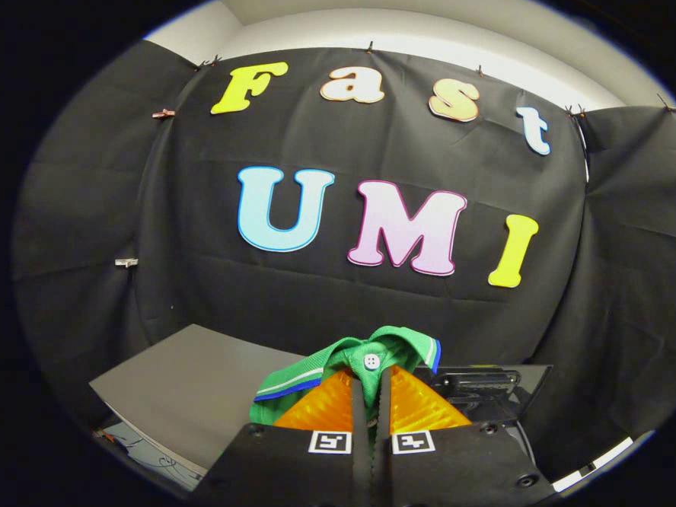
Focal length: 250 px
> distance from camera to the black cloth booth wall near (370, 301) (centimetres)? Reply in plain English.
The black cloth booth wall near (370, 301) appears at a camera distance of 81.7 centimetres.
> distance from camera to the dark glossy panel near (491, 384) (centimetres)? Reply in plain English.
The dark glossy panel near (491, 384) appears at a camera distance of 35.6 centimetres.
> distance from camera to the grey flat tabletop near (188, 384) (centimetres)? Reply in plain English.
The grey flat tabletop near (188, 384) appears at a camera distance of 27.1 centimetres.
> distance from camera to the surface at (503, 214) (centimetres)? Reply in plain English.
The surface at (503, 214) appears at a camera distance of 73.8 centimetres.
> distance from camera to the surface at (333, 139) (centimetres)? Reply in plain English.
The surface at (333, 139) appears at a camera distance of 76.3 centimetres.
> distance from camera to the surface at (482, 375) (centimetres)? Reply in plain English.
The surface at (482, 375) appears at a camera distance of 36.8 centimetres.
